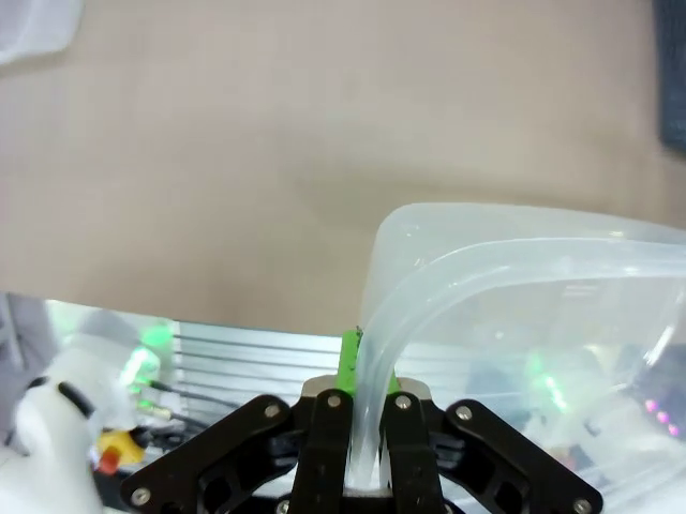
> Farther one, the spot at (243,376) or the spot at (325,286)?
the spot at (243,376)
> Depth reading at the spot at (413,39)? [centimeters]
~31.7 cm
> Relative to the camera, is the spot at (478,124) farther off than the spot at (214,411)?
no
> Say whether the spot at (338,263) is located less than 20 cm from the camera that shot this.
no
